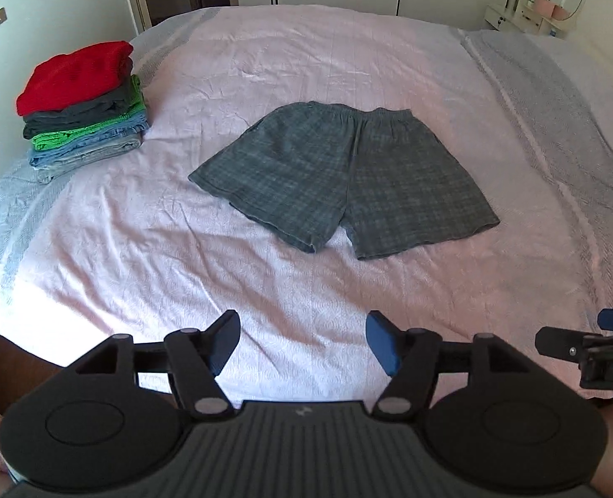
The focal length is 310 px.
The point at (122,370): more than 0.036 m from the lens or not? Reply YES or NO.
YES
Estimate depth: the point at (482,407). Reply in plain English.
Maybe 0.055 m.
I want to know how far the point at (432,199) is from the point at (422,60). Reply in plain English.
Approximately 0.606 m.
Pick the nearer of the point at (199,307) and the point at (422,60). Reply in plain English.
Looks like the point at (199,307).
depth of the point at (176,286)
Reply in plain English.
0.400 m from the camera.
